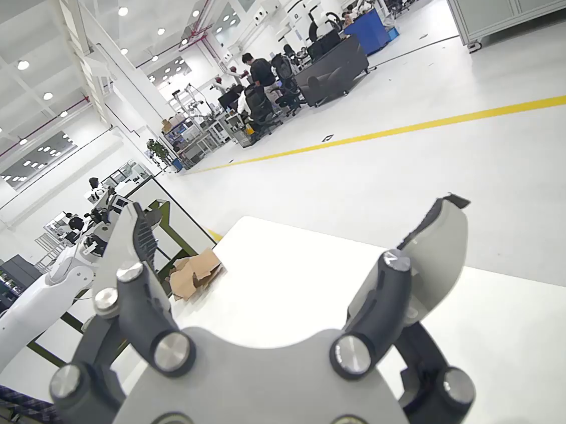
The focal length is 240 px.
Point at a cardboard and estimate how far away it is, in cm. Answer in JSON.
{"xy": [194, 272], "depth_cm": 64.5}
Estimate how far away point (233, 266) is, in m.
0.622
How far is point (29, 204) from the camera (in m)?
4.083
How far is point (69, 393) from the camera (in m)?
0.052
